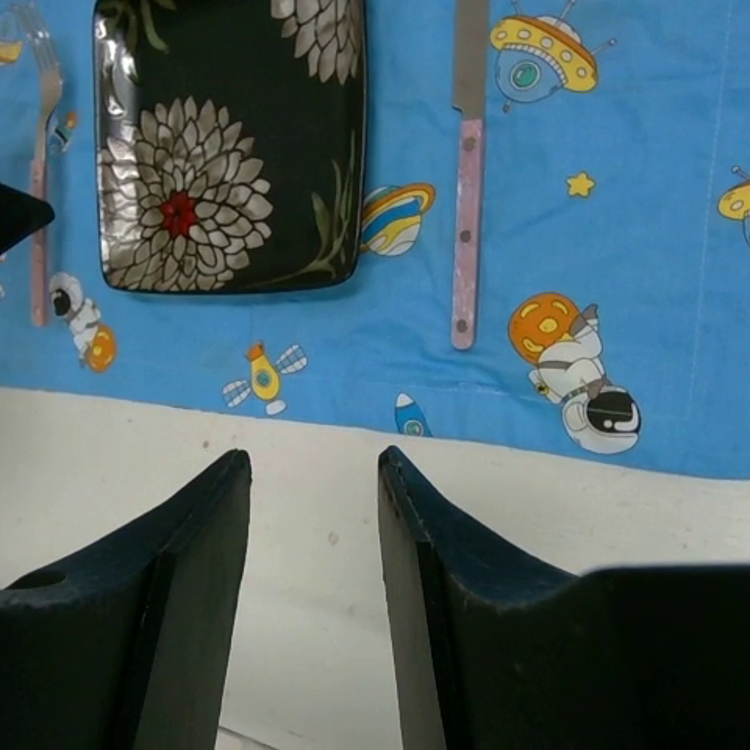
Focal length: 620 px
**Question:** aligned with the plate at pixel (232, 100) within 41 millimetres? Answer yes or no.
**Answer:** no

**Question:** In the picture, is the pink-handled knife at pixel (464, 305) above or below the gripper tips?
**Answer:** above

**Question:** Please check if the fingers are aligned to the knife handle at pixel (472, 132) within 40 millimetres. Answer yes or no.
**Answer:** no

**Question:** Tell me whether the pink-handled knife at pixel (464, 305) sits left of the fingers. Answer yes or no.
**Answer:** no

